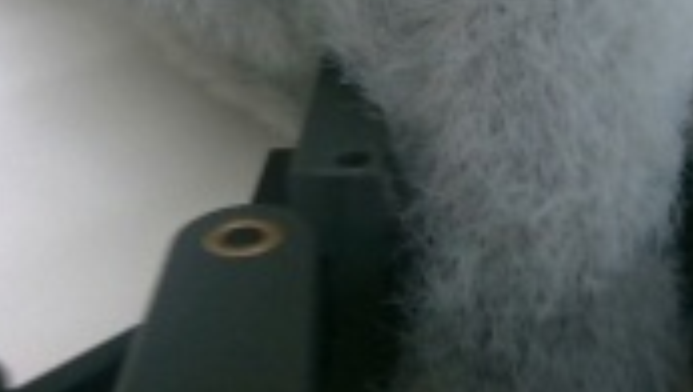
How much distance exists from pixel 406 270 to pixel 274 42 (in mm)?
34

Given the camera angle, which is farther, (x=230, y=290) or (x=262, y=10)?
(x=262, y=10)

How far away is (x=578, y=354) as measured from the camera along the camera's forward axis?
8.3 cm

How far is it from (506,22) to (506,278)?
0.025m

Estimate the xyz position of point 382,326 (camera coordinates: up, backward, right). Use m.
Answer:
(-0.013, -0.089, 0.004)

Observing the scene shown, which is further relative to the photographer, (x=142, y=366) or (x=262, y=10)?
(x=262, y=10)

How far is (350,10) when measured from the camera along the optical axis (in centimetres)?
9.7

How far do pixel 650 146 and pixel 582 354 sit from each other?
2.1cm

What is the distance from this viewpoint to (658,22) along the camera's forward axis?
0.084 m

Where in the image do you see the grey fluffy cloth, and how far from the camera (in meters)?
(538, 42), 0.083 meters

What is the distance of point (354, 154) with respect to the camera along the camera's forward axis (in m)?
0.087

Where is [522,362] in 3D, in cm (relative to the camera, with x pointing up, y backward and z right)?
(-1.6, -8.4, 1.7)

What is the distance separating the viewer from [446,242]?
8.6 cm

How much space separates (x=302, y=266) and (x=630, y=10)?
0.135ft

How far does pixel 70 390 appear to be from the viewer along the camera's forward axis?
0.239 feet

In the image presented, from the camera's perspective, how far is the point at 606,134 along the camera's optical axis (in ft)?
0.270

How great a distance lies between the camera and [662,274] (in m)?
0.083

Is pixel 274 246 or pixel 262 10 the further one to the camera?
pixel 262 10
